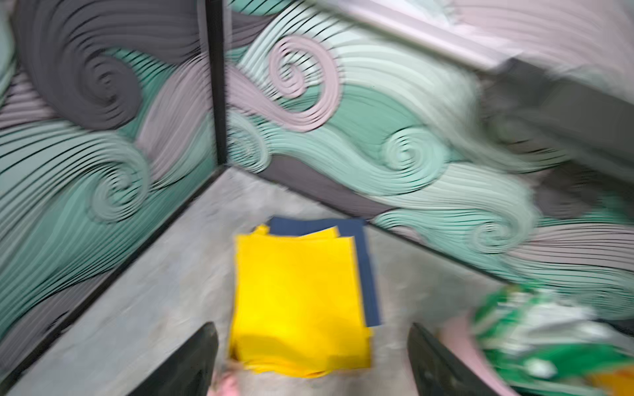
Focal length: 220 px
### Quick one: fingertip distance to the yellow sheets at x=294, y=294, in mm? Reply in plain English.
The fingertips are 289 millimeters from the yellow sheets at x=294, y=294.

